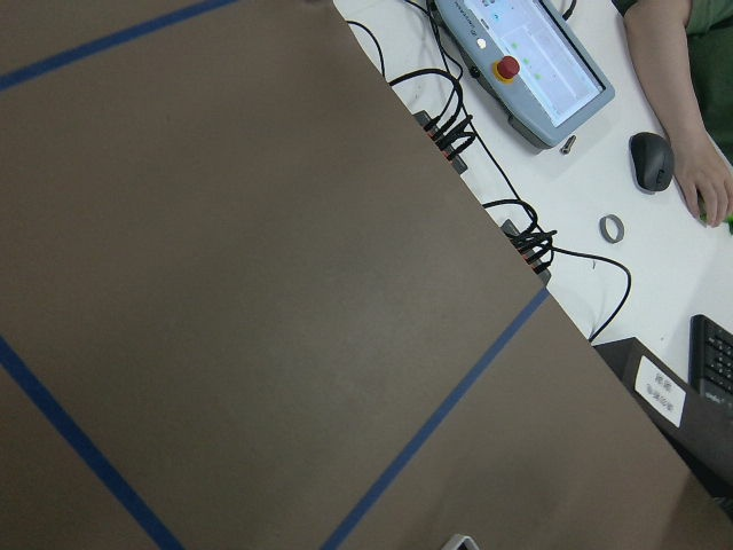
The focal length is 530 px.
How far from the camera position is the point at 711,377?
2.496ft

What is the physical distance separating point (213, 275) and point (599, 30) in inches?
34.26

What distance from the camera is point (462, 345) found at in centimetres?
47.8

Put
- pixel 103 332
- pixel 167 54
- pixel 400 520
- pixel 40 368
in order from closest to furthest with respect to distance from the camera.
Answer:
pixel 40 368
pixel 103 332
pixel 400 520
pixel 167 54

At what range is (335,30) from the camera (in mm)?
520

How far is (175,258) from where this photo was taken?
38.8cm

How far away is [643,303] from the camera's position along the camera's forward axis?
769 mm

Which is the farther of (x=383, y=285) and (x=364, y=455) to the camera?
(x=383, y=285)

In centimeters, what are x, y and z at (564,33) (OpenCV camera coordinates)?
(30.9, -37.8, 83.4)

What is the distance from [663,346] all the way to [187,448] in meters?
0.680

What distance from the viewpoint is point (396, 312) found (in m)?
0.458

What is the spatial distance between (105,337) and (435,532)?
11.22 inches

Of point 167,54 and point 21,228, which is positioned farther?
point 167,54

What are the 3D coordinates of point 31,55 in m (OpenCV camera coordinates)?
(-0.245, -0.158, 0.383)

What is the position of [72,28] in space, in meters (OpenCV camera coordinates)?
(-0.225, -0.187, 0.403)

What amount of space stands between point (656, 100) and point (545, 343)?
2.110ft

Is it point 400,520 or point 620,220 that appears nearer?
point 400,520

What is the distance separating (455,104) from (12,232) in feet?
1.774

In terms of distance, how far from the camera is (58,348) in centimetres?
33.8

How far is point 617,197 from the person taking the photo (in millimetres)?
818

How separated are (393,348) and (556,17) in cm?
66.9

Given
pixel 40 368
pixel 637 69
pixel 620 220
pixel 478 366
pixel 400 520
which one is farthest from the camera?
pixel 637 69

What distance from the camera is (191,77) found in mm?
436
